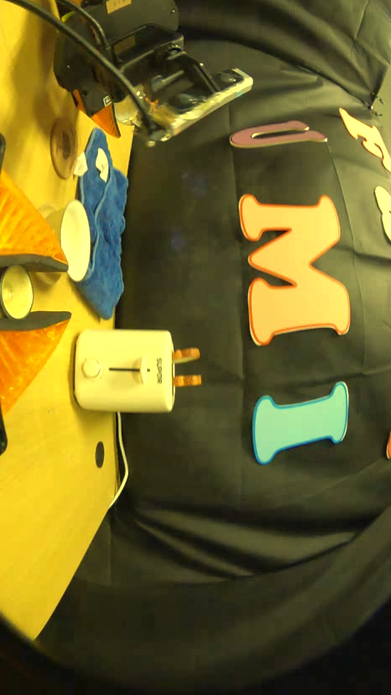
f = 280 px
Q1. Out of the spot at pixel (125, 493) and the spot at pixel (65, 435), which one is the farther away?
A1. I think the spot at pixel (125, 493).

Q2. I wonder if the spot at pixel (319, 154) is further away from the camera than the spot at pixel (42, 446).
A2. Yes.

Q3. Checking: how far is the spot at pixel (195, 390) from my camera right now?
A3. 600 millimetres.

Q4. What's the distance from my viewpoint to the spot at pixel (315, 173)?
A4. Estimated at 585 millimetres.

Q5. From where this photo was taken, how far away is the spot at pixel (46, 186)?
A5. About 239 millimetres from the camera.

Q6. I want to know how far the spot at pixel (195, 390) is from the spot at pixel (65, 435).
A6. Roughly 339 millimetres in a straight line.

